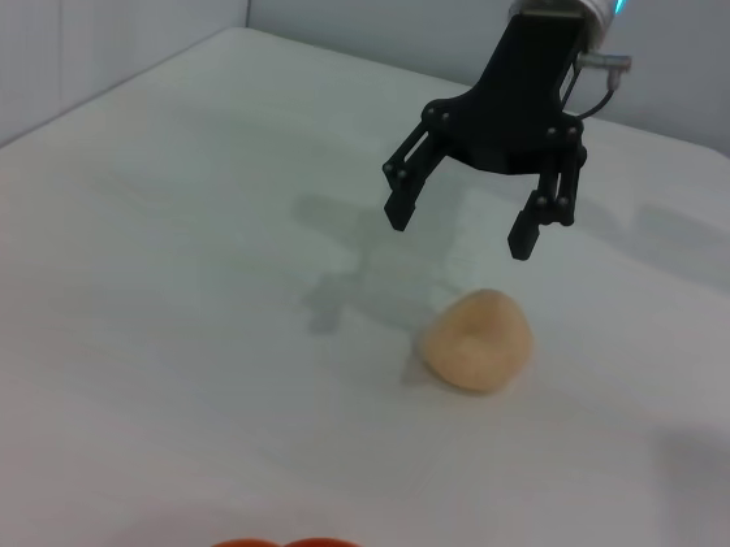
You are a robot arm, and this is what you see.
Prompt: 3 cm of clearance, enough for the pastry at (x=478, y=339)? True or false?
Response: False

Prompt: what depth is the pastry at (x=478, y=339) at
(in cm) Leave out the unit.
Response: 47.0

